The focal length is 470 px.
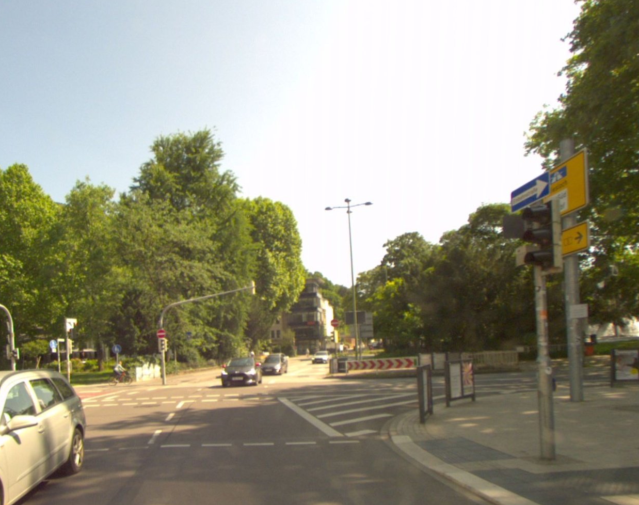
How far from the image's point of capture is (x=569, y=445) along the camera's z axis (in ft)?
25.4

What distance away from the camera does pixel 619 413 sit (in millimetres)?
10605

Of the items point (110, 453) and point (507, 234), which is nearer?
point (507, 234)

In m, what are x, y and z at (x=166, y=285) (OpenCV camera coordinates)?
(-15.42, 3.02, 45.69)

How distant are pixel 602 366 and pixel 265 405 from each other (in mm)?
20335

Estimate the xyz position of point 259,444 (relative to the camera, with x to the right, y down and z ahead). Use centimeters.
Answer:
(-108, 349, 816)

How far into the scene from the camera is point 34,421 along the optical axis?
4.48 m

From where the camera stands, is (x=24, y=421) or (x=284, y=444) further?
(x=284, y=444)

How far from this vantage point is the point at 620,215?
91.2 ft

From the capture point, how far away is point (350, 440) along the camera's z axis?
8.69 m

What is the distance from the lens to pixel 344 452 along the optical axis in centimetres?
759

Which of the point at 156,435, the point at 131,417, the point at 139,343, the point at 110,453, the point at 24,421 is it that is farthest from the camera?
the point at 139,343

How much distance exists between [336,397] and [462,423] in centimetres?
632

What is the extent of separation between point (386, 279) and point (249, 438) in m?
70.8

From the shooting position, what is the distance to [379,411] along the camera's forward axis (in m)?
12.4

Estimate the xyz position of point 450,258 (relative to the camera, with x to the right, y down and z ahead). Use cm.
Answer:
(1059, 89, 4411)

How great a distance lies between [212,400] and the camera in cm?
1567

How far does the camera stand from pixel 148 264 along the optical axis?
4402 cm

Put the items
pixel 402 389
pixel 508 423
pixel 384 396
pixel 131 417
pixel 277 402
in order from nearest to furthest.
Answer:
1. pixel 508 423
2. pixel 131 417
3. pixel 277 402
4. pixel 384 396
5. pixel 402 389

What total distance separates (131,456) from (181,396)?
11.1 m

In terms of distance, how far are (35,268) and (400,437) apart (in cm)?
7416

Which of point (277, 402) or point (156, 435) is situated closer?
point (156, 435)

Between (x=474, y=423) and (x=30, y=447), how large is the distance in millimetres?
8684
